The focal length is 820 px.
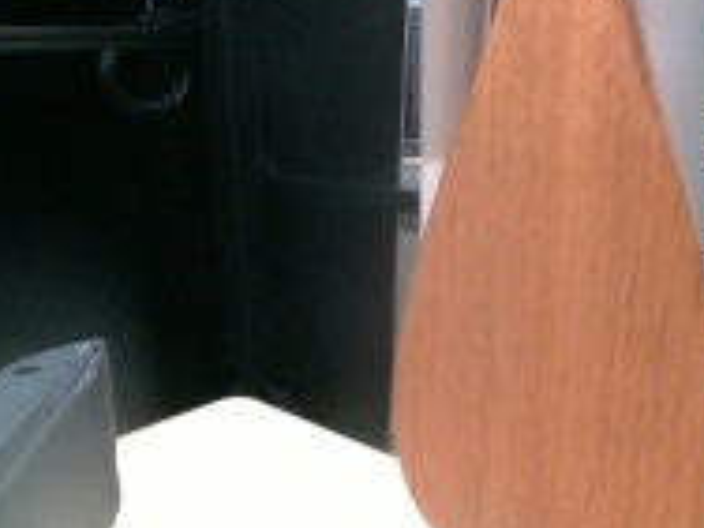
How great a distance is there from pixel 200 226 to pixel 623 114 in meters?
1.644

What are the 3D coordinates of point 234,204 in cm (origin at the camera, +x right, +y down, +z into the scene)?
(-23.4, -11.6, 163.3)

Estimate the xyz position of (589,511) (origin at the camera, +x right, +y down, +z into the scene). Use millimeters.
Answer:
(45, 47, 151)

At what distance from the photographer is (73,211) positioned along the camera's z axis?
5.030 feet

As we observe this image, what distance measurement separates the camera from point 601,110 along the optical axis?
141mm

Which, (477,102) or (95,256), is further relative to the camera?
(95,256)

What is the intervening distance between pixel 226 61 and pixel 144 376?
651mm

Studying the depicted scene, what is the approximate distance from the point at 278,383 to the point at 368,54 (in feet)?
2.326

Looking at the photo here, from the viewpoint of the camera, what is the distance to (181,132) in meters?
1.679

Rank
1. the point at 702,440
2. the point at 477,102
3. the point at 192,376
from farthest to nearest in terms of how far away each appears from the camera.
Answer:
the point at 192,376 > the point at 477,102 > the point at 702,440

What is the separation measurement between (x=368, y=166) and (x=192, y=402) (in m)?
0.678

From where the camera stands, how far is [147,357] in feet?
5.497

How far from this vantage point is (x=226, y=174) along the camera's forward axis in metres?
1.628

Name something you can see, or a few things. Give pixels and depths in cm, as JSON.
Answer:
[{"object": "spatula blade", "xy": [556, 335], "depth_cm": 15.2}]

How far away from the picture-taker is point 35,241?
1.481 m

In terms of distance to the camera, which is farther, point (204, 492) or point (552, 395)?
point (204, 492)

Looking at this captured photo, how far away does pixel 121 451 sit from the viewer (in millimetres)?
685

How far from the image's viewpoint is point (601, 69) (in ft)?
0.460
